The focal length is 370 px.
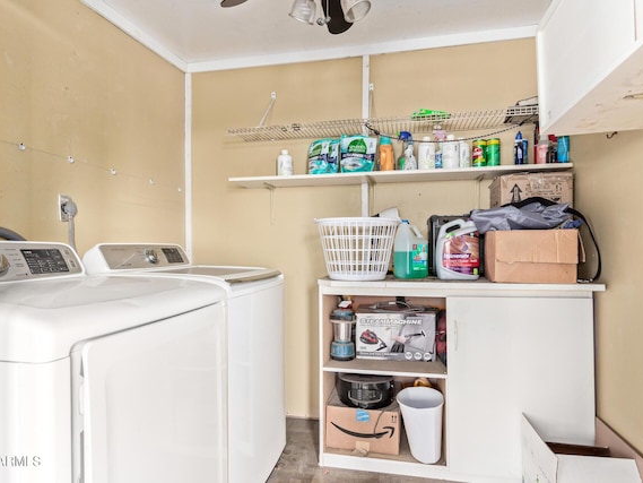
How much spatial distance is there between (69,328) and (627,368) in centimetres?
185

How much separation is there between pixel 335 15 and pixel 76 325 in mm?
1522

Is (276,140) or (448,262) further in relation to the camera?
(276,140)

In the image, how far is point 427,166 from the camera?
84.3 inches

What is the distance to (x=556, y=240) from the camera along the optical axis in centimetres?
163

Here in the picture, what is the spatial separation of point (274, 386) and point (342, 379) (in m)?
0.39

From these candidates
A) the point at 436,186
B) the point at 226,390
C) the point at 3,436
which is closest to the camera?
the point at 3,436

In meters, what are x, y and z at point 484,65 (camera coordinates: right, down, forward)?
(0.97, -1.05, 2.22)

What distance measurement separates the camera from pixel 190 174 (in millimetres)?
2630

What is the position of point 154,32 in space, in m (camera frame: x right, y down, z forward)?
(-0.99, -1.24, 2.22)

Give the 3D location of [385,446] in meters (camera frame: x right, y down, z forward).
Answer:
(0.33, 1.03, 1.89)

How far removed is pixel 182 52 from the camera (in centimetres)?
247

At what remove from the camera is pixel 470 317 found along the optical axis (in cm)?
174

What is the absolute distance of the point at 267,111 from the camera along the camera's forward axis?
2.50m

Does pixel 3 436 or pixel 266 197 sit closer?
pixel 3 436

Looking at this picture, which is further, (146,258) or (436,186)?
(436,186)

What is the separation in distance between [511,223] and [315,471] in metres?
1.54

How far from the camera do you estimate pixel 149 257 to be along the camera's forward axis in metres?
1.89

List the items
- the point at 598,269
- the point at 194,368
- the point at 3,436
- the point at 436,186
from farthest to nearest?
the point at 436,186 → the point at 598,269 → the point at 194,368 → the point at 3,436

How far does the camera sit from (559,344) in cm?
166

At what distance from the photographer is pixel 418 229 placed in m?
2.27

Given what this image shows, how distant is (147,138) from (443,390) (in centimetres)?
218

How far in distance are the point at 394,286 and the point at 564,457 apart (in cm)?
91
